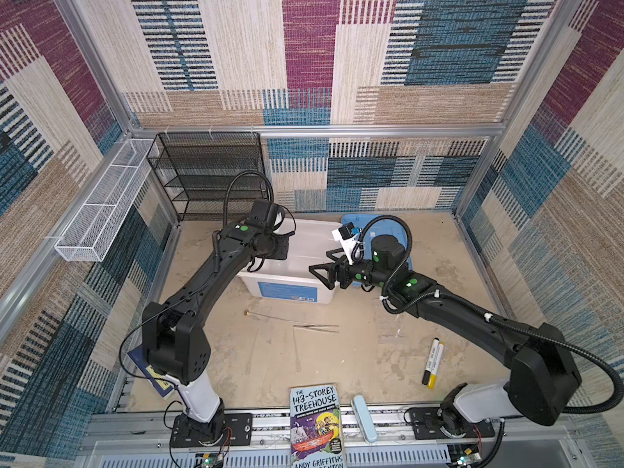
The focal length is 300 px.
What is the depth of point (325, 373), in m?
0.836
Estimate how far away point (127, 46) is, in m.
0.785
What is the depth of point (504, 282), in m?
1.012
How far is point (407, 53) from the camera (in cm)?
82.0
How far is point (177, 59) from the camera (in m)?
0.807
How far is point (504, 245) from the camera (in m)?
1.003
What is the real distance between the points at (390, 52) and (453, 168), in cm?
52.1
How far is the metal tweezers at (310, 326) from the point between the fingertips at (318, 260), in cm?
25.8
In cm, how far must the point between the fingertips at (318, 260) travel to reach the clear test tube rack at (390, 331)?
33.7
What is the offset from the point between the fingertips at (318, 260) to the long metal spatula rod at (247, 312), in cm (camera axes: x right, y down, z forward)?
-22.2, 17.7, 17.4
